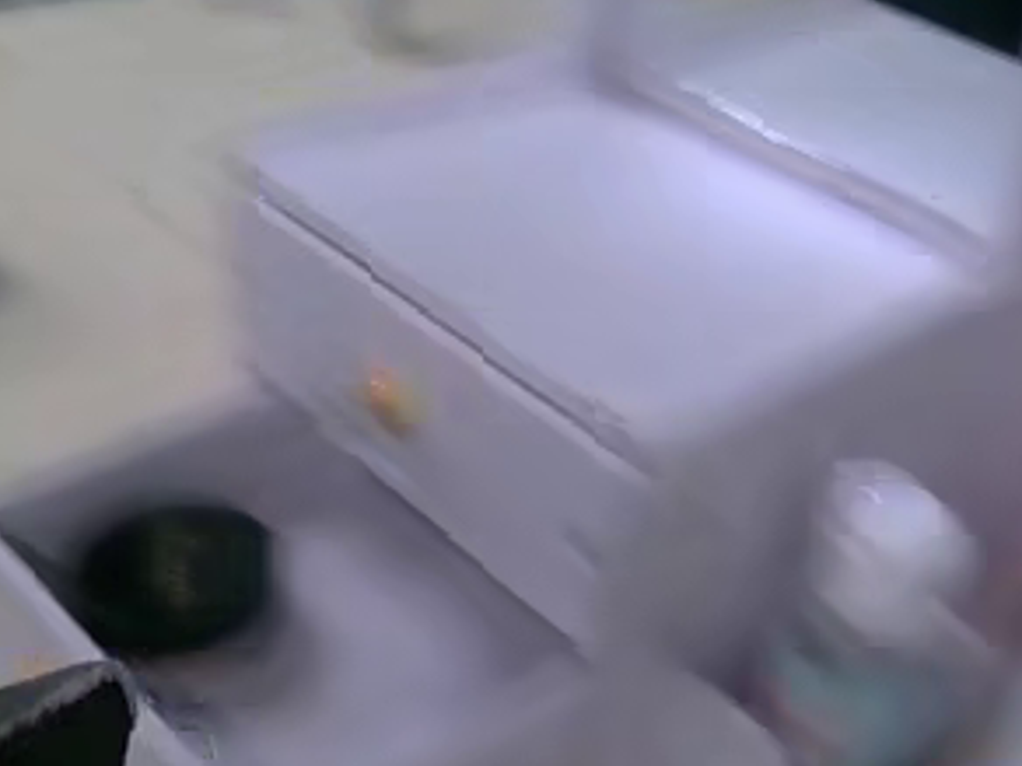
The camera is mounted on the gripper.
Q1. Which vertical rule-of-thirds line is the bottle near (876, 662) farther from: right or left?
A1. Left.

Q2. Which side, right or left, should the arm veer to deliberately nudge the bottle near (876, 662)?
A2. Right.

